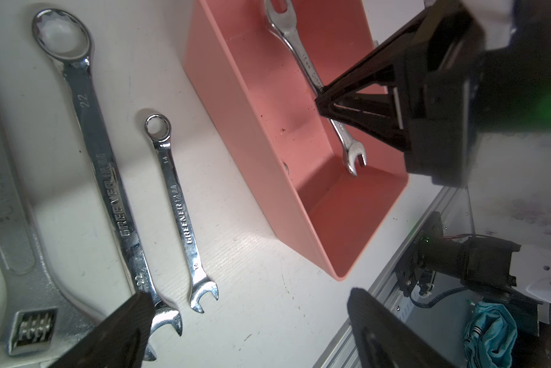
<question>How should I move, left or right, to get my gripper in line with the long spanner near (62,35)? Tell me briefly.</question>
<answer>Hmm, left.</answer>
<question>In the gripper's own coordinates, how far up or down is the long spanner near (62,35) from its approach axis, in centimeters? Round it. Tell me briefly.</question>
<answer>Go 11 centimeters up.</answer>
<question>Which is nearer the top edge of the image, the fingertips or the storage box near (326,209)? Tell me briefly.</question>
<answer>The storage box near (326,209) is nearer the top of the image than the fingertips.</answer>
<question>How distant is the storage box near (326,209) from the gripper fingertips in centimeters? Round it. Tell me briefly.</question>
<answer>19 centimeters.</answer>
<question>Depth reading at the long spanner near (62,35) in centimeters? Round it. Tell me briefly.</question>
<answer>14 centimeters or so.</answer>
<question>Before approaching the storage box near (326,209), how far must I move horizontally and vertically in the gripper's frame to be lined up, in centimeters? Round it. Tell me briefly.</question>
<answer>The gripper should go 9 centimeters right and 6 centimeters down.</answer>
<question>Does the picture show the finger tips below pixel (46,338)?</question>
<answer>No.</answer>
